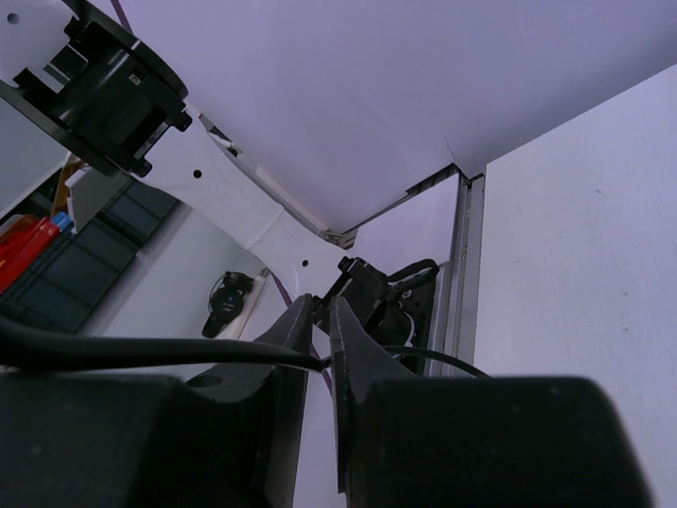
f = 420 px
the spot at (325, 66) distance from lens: 59.1 cm
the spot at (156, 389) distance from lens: 3.3 cm
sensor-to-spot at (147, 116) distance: 30.6 cm
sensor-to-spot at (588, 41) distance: 48.6 cm
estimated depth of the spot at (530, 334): 37.5 cm
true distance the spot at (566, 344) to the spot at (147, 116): 37.8 cm
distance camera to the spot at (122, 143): 30.1 cm
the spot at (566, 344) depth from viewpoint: 34.3 cm
